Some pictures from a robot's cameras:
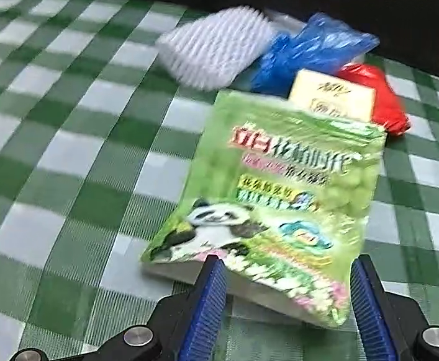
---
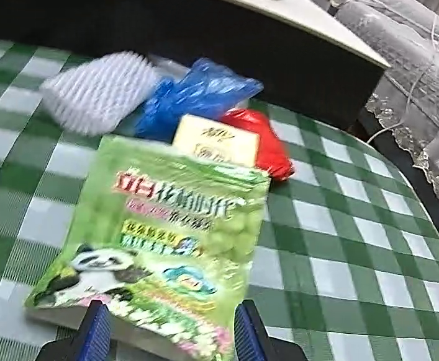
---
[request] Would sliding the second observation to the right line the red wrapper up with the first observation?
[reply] yes
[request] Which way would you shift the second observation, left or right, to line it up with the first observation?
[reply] right
